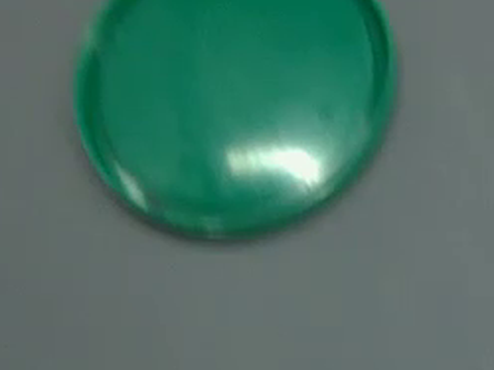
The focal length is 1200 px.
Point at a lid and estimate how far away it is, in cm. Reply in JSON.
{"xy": [236, 76], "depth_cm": 31.6}
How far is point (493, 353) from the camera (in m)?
0.29
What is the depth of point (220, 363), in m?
0.30
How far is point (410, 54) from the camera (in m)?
0.32
